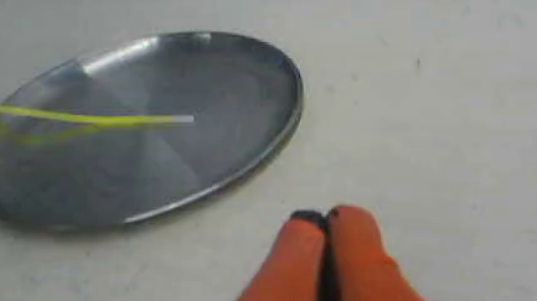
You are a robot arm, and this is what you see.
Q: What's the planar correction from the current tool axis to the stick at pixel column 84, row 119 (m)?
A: 0.199 left, 0.128 down
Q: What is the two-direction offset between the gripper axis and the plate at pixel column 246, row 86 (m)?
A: 0.067 left, 0.107 down
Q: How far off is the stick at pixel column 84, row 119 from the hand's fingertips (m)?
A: 0.440
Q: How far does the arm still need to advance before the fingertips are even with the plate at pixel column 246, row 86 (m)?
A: 0.394
